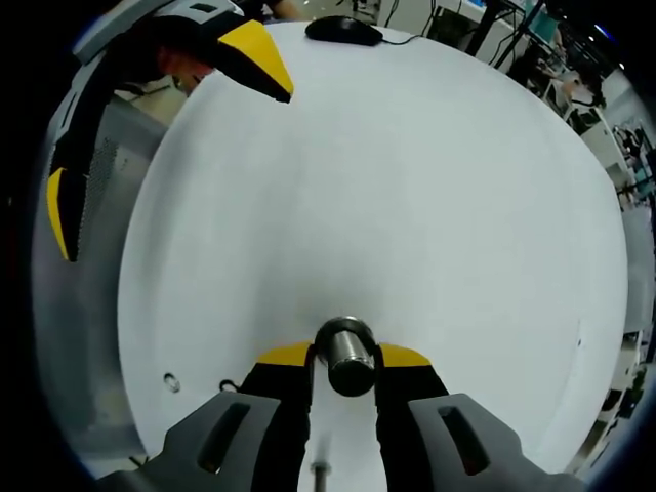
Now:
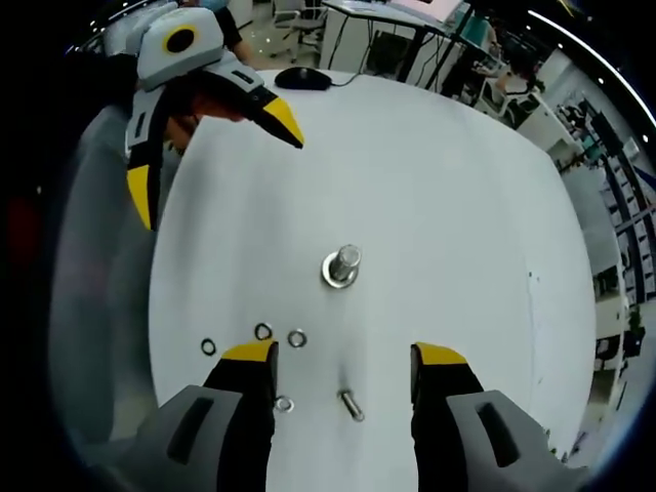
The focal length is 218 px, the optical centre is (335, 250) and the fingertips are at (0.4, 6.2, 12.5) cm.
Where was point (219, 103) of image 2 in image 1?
[182, 52]
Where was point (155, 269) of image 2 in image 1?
[123, 274]
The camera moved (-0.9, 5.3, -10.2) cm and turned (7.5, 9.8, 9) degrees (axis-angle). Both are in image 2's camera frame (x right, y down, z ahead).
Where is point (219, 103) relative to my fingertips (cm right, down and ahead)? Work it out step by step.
In image 1: (182, 52)
Lens distortion: too large to triangulate
Estimated depth ≈ 15.7 cm
Right of the camera ≈ -11.5 cm
Down from the camera ≈ -14.8 cm
From the fingertips = (right, down, depth) - fingertips = (-11.5, -14.8, 15.7) - (0.4, 6.2, 12.5) = (-11.9, -21.0, 3.2) cm
If I closed now, would that point be between the fingertips? no
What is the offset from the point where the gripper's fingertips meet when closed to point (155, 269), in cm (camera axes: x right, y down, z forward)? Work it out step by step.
In image 1: (123, 274)
Lens distortion: too large to triangulate
Estimated depth ≈ 19.5 cm
Right of the camera ≈ -21.7 cm
Down from the camera ≈ 2.2 cm
From the fingertips = (right, down, depth) - fingertips = (-21.7, 2.2, 19.5) - (0.4, 6.2, 12.5) = (-22.1, -4.0, 7.0) cm
If I closed now, would that point be between the fingertips? no
